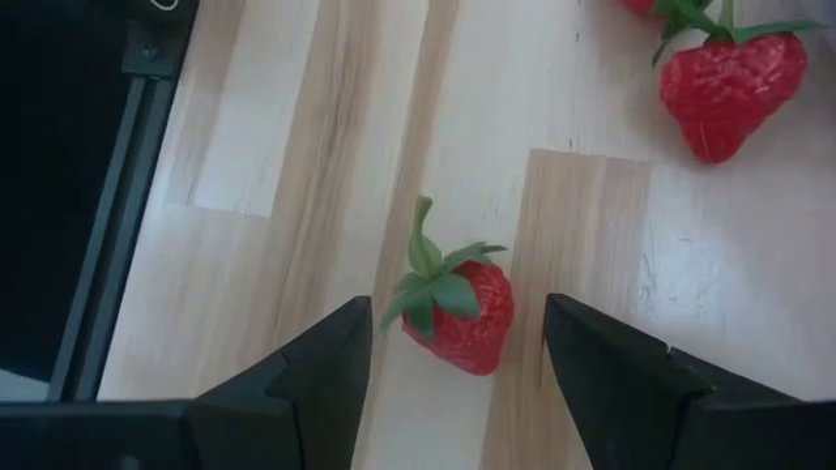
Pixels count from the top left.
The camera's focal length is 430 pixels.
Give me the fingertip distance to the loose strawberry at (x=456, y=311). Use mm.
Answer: 5 mm.
